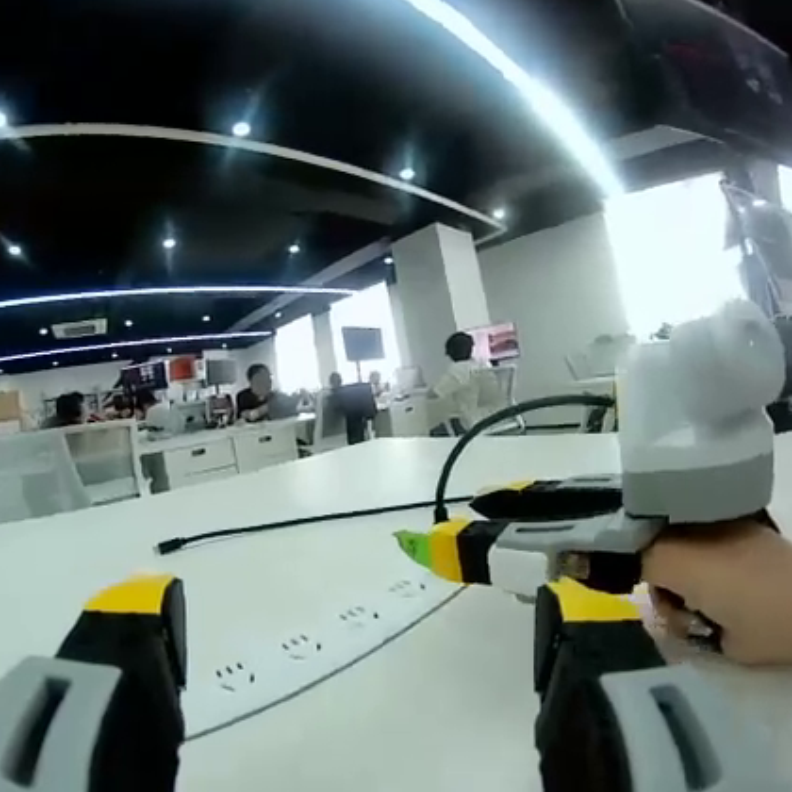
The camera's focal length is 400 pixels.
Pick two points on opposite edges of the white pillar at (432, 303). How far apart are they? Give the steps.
Physical span ≈ 99.0 cm
Edge pixels: (402, 308), (485, 297)
Span in the image = √((485 − 402)² + (308 − 297)²) = 84 px
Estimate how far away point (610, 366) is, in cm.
200.8
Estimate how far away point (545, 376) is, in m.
4.914
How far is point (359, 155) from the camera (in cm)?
298.7
